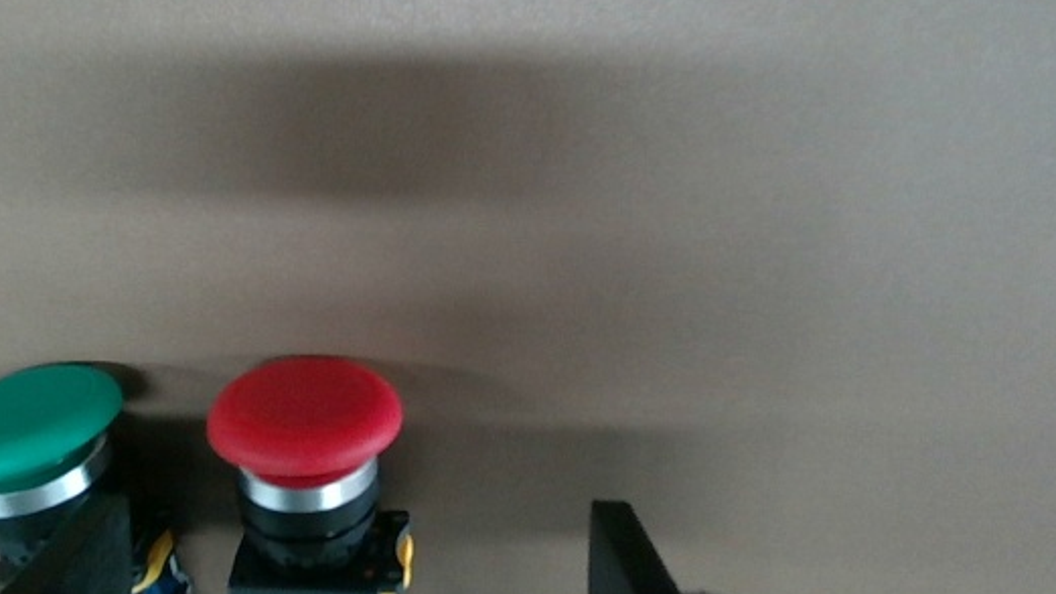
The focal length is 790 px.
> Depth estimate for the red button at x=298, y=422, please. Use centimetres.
15.4 cm
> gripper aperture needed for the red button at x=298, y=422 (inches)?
1.5 in
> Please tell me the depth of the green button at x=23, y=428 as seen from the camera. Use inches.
6.1 in
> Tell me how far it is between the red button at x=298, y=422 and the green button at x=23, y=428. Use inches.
2.2 in
